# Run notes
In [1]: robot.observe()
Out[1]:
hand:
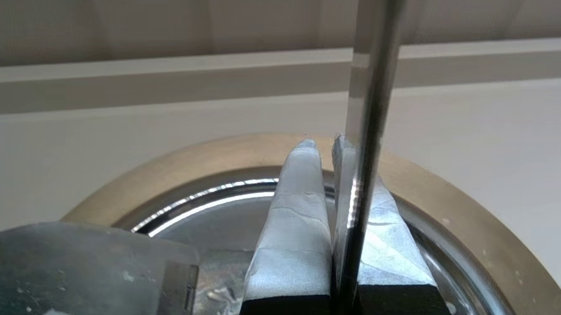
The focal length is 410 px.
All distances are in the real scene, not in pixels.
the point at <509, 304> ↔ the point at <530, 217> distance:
0.065 m.
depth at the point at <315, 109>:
0.296 m.
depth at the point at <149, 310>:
0.180 m.
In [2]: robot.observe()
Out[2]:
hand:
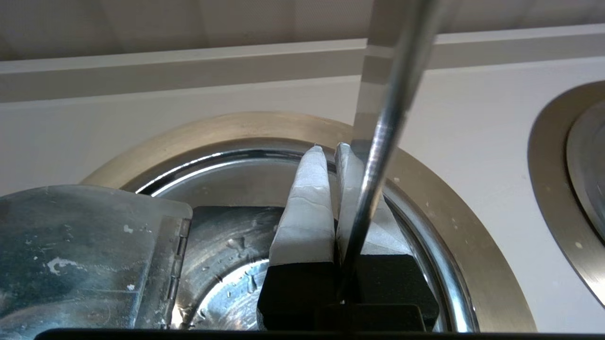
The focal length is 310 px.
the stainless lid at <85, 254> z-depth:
0.149 m.
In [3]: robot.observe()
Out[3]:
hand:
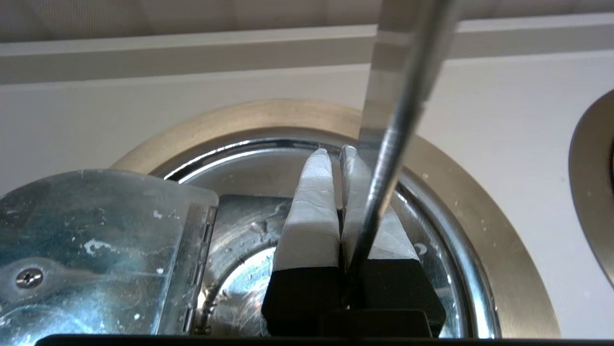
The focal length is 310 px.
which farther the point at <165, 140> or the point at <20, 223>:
The point at <165, 140>.
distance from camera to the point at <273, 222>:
0.199 m.
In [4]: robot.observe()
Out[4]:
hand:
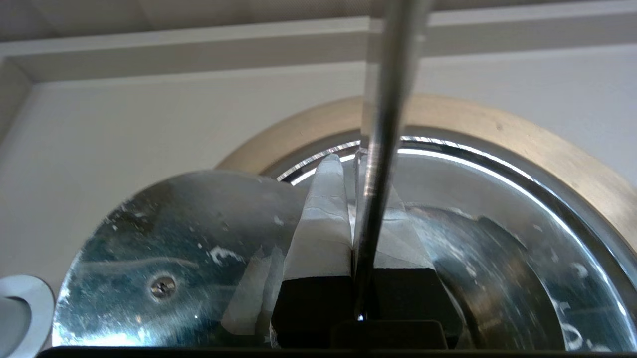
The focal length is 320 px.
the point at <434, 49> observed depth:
0.248 m.
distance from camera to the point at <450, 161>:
0.203 m.
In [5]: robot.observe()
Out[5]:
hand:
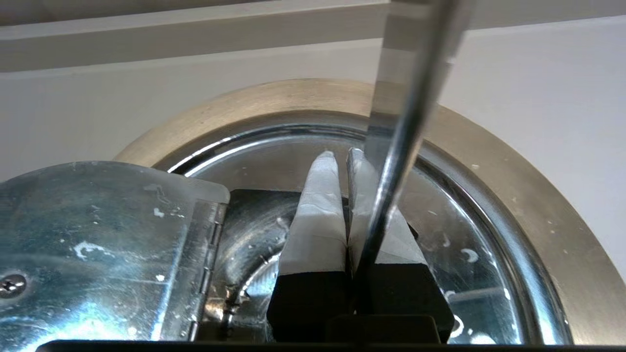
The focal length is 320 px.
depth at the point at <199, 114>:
0.213 m.
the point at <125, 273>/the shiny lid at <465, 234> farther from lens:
The shiny lid at <465, 234>.
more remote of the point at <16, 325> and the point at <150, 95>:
The point at <150, 95>.
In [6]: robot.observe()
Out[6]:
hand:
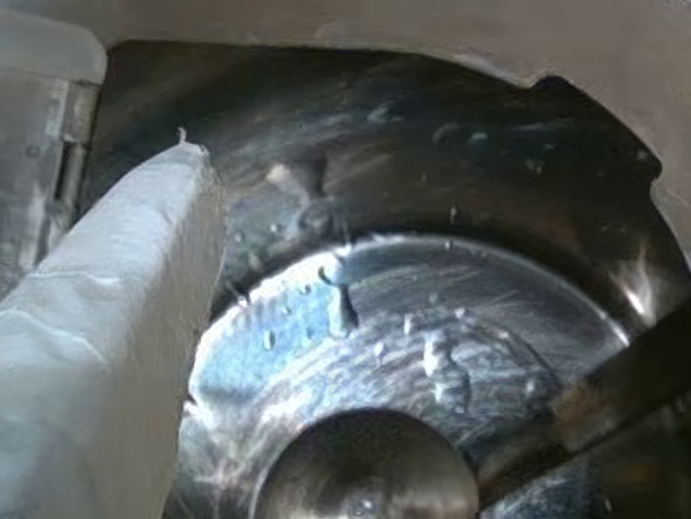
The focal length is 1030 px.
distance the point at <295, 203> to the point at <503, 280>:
0.041 m.
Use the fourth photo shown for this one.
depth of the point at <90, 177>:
0.223 m.
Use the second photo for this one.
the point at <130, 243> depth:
0.162 m.
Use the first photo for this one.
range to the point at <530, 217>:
0.240 m.
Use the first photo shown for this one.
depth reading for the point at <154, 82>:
0.286 m.
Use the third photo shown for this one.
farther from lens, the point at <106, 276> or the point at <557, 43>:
The point at <557, 43>.
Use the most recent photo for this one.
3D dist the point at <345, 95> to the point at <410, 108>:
0.012 m.
